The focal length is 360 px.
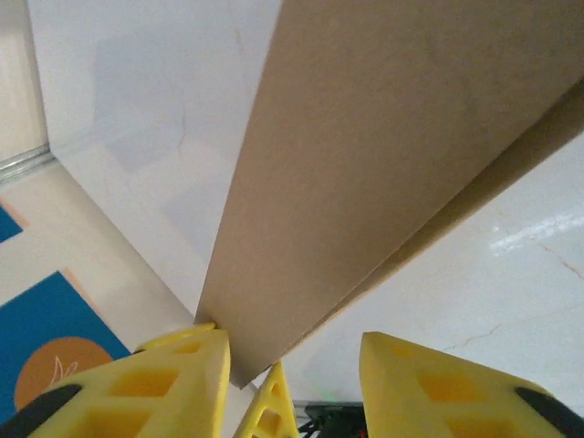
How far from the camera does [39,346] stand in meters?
0.665

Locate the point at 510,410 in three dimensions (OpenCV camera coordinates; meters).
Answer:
(0.035, 0.031, 0.057)

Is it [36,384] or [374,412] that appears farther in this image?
[36,384]

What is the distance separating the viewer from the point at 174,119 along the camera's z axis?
40.5 centimetres

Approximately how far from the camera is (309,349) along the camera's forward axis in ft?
1.663

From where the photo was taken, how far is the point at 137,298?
774 millimetres

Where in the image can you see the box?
[383,137]

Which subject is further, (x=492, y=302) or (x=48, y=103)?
(x=48, y=103)

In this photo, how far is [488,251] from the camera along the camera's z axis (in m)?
0.251

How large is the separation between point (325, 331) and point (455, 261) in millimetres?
226

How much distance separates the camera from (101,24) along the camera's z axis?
392 millimetres

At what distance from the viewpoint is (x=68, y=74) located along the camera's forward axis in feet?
1.671

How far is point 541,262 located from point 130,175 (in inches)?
21.44

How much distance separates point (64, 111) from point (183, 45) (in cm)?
38.6

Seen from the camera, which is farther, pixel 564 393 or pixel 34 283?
pixel 34 283

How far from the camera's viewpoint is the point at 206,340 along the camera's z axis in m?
0.083

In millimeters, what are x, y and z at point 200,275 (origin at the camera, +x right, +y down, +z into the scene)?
(-153, 95, 609)

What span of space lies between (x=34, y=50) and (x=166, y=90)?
0.334 m
